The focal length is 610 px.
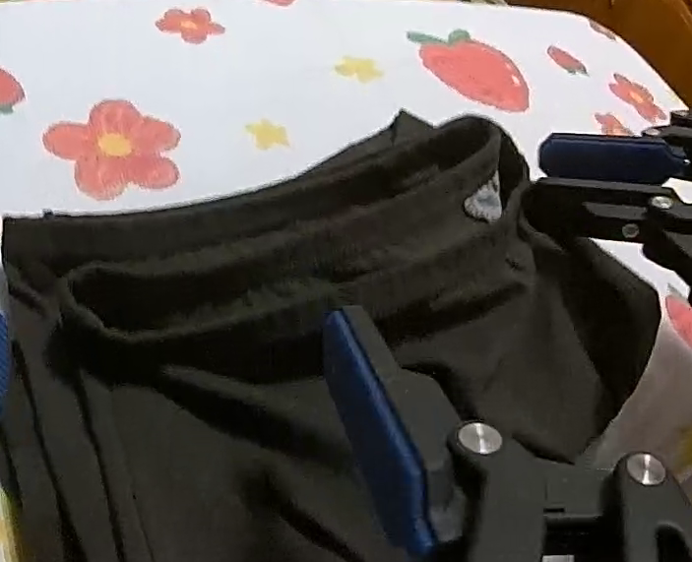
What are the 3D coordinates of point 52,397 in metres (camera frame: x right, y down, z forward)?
(-0.075, 0.033, 0.145)

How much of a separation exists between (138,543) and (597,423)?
6.07 inches

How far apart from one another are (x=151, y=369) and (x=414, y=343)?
7.6 cm

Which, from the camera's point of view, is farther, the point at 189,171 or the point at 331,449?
the point at 189,171

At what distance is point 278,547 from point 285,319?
0.195ft

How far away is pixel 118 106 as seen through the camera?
233 millimetres

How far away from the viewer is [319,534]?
0.472 feet

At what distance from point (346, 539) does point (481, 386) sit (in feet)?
0.201

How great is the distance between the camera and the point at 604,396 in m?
0.203

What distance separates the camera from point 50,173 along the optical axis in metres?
0.202

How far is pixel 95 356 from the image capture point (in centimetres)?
15.3

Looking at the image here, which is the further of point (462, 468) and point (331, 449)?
point (331, 449)

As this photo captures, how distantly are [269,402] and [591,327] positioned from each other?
0.120 meters

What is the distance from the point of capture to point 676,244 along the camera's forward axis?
171 mm

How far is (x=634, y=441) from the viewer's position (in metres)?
0.222

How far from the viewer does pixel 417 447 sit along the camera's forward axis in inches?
3.32

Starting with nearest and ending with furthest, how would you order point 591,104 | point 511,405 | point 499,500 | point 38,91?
point 499,500
point 511,405
point 38,91
point 591,104

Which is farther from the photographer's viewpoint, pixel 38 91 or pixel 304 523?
pixel 38 91

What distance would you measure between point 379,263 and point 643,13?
4.730 feet

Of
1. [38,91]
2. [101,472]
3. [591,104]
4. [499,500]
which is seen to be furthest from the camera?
[591,104]

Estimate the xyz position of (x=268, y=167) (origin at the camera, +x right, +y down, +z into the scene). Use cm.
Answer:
(-3.1, -4.6, 24.1)

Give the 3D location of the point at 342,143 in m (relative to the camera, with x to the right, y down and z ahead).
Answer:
(-0.001, -0.060, 0.265)

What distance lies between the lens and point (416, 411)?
0.092 m
